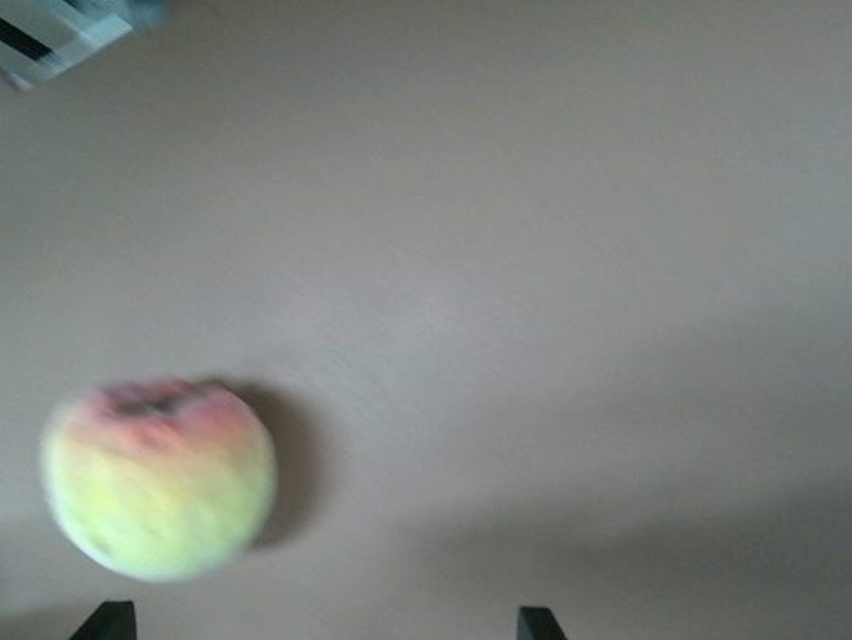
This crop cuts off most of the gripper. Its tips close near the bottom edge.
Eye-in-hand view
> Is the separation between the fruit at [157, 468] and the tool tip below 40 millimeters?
no
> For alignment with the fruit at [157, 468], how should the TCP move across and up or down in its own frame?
left: 60 millimeters, then up: 26 millimeters
